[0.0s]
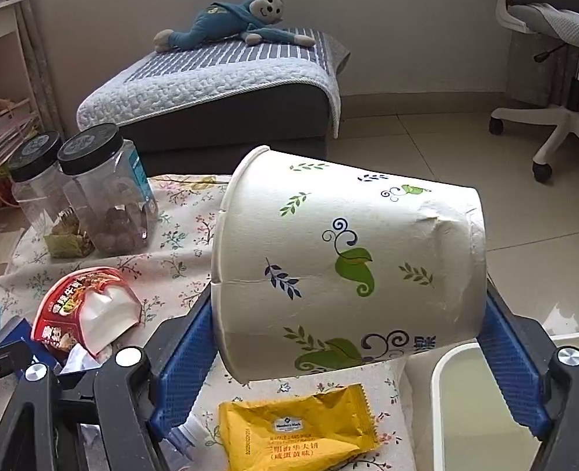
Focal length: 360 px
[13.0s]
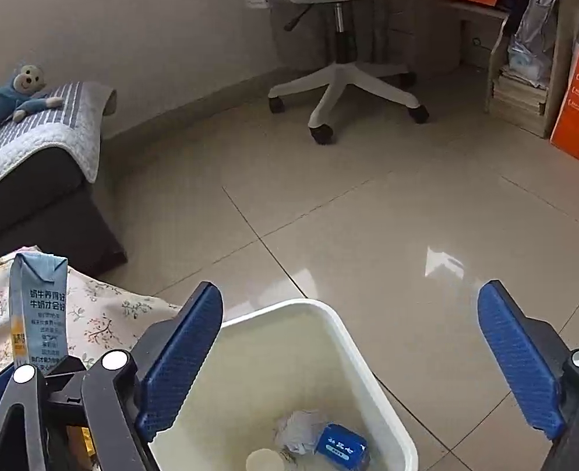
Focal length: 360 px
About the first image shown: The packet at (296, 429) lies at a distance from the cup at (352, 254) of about 9 inches.
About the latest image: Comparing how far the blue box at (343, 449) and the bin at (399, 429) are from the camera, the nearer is the bin.
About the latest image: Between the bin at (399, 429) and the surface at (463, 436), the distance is 12 inches.
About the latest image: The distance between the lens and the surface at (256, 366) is 15 inches.
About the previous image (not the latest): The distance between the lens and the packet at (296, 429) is 10 inches.
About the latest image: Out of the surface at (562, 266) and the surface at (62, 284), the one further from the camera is the surface at (562, 266).
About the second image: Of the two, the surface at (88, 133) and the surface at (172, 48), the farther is the surface at (172, 48).
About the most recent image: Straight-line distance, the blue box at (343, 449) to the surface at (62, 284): 13 inches.
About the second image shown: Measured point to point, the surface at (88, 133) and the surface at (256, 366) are 27 inches apart.
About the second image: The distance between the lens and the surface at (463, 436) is 17 inches.
